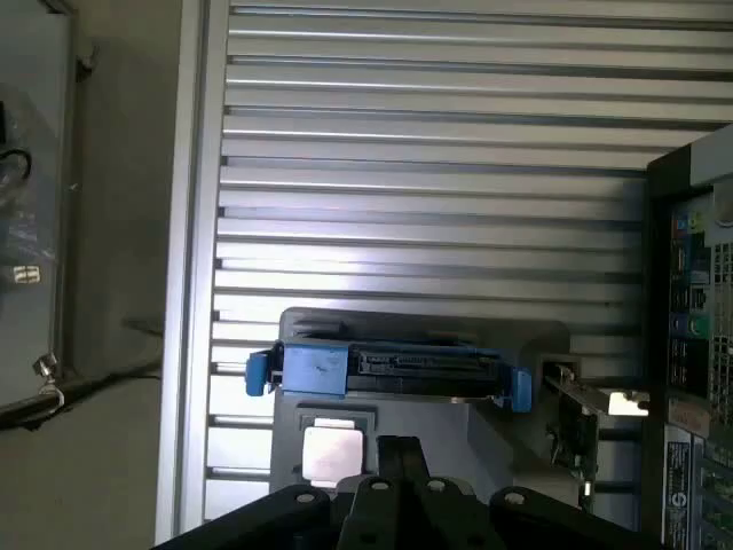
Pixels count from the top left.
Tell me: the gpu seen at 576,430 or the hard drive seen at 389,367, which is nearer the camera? The hard drive.
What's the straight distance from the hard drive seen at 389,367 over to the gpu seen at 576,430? 6.2 in.
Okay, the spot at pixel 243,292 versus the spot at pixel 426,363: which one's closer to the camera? The spot at pixel 426,363.
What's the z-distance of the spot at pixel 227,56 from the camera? 14.1 in.
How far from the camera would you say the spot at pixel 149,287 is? 46.8 in.
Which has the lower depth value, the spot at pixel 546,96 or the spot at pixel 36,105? The spot at pixel 546,96.
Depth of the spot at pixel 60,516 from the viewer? 47.3 in.
